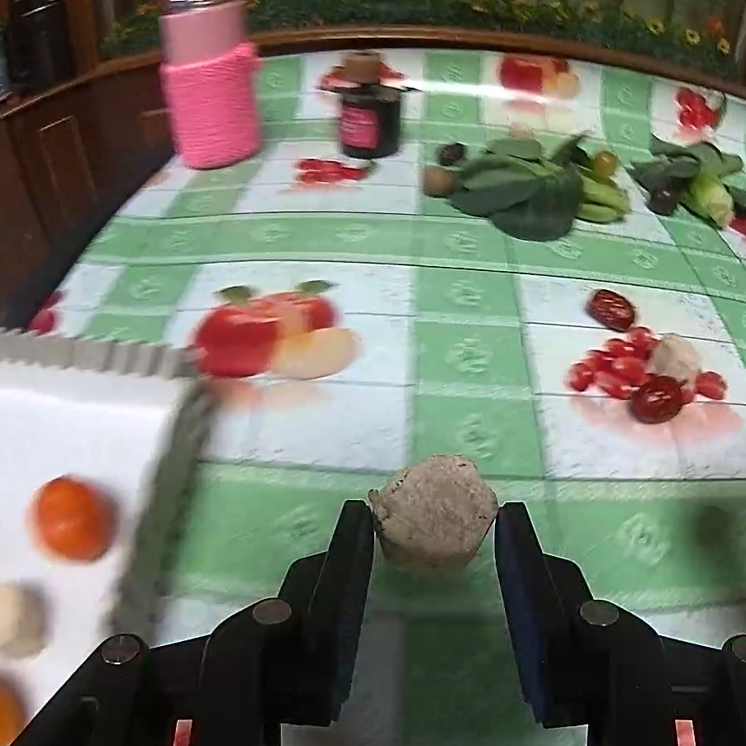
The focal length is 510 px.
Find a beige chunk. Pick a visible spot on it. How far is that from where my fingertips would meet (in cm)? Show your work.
Where the fingertips would meet: pixel (430, 531), depth ≈ 13.1 cm
Beige chunk: pixel (435, 515), depth ≈ 11.6 cm
Forward = object depth − fingertip depth = 11.6 − 13.1 = -1.5 cm
Right of the fingertips ≈ 0.1 cm
Down from the fingertips ≈ -0.8 cm
Straight-line distance = √(forward² + right² + down²) = √((-1.5)² + 0.1² + (-0.8)²) = 1.7 cm
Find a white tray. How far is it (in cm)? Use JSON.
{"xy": [59, 419], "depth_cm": 19.4}
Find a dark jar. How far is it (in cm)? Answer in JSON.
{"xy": [371, 106], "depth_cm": 36.1}
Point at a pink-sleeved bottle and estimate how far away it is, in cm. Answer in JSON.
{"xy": [211, 61], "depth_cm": 30.7}
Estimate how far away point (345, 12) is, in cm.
94.3
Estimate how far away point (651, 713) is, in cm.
5.5
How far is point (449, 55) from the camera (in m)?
0.454
